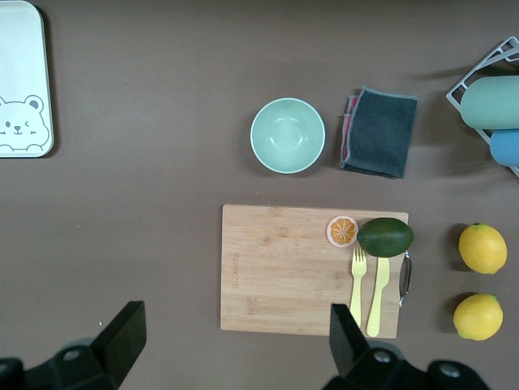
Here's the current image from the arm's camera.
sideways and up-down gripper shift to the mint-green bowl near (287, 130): right: 0.060 m; up: 0.129 m
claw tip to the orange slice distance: 0.421 m
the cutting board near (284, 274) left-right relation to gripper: right
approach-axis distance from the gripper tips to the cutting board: 0.397 m
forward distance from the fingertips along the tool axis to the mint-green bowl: 0.399 m
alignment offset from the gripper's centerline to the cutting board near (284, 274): right: 0.056 m; down: 0.129 m
